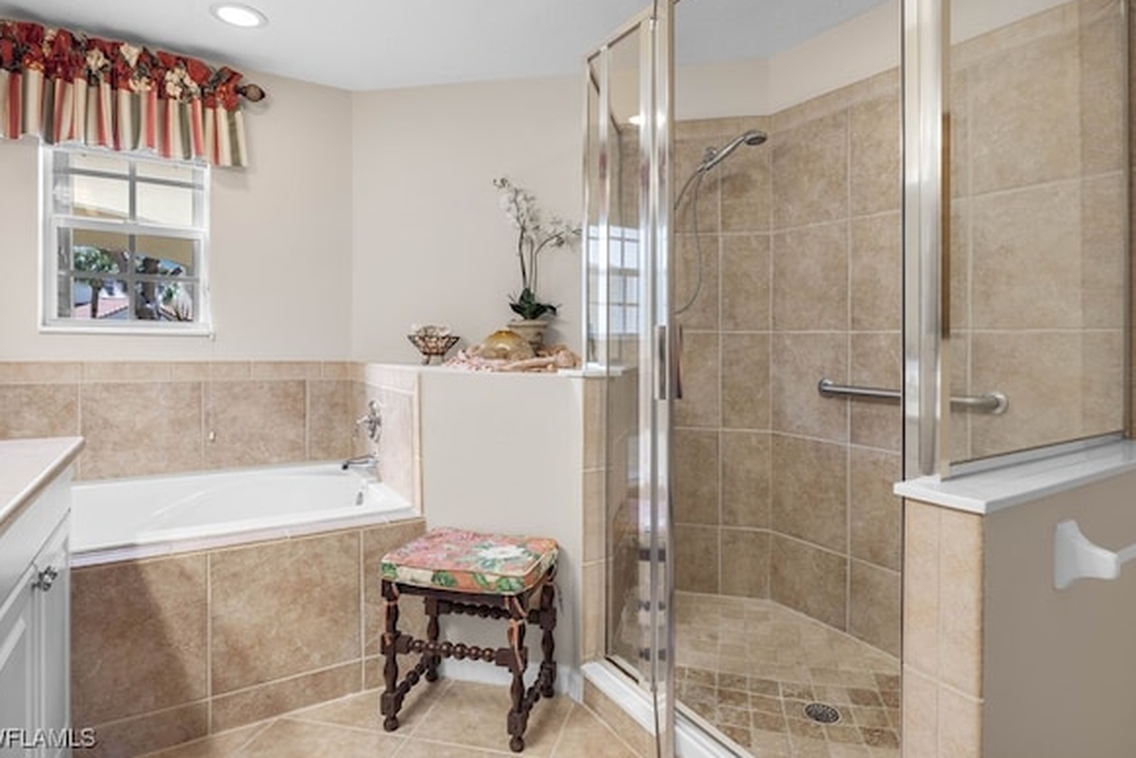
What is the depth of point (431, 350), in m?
2.752
